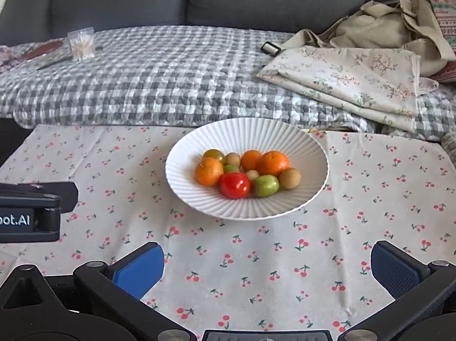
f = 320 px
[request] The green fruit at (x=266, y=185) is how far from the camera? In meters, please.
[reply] 0.393 meters
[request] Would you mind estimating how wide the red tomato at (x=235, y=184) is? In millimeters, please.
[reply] 42 millimeters
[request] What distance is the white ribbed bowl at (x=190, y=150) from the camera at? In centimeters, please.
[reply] 44.6 centimeters
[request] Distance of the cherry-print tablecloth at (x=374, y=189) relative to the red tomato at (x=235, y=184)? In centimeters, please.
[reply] 19.6 centimeters
